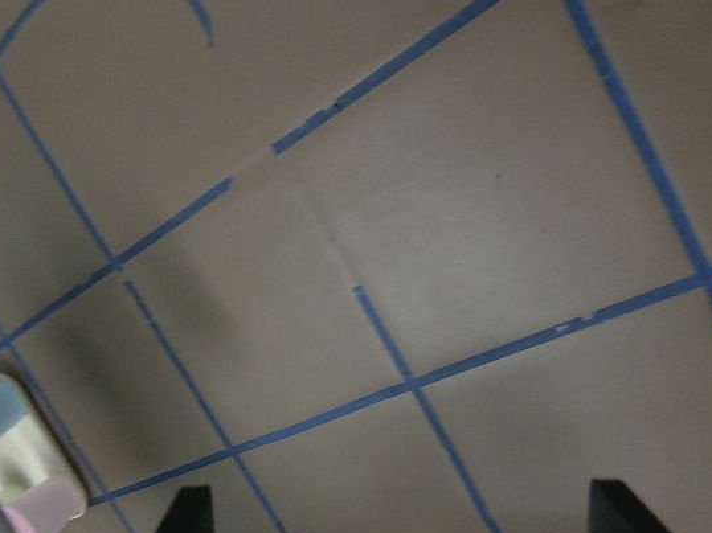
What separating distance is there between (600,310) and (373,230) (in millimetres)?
186

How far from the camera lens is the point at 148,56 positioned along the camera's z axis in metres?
0.537

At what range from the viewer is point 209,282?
1.969ft

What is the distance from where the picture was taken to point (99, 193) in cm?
61.6

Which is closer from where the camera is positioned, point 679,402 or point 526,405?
point 679,402

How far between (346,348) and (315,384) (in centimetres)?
5.6

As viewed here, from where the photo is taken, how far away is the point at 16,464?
2.783 ft

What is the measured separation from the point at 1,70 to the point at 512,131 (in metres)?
0.503

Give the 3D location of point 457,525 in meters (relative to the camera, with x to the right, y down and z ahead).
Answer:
(0.097, 0.249, 0.587)

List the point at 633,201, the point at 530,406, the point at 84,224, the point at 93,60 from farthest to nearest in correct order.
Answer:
the point at 84,224
the point at 93,60
the point at 530,406
the point at 633,201

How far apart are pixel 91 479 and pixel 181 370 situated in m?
0.263

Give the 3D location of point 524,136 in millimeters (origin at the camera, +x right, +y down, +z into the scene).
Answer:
(120, -92, 440)

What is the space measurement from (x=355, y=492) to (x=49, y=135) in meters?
0.474

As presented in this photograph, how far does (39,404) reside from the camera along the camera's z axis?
0.782m

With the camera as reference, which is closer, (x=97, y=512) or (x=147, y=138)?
(x=147, y=138)

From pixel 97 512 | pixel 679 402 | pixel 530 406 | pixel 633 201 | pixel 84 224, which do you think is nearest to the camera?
pixel 633 201

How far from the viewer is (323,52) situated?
475 millimetres

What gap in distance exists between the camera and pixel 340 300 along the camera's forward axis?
0.548m

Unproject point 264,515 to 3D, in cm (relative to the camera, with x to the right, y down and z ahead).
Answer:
(-10.3, 28.0, 68.8)

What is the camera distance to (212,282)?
1.964ft

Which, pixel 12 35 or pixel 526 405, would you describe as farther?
pixel 12 35

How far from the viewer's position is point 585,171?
0.432 m

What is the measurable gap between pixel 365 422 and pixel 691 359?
0.284 meters
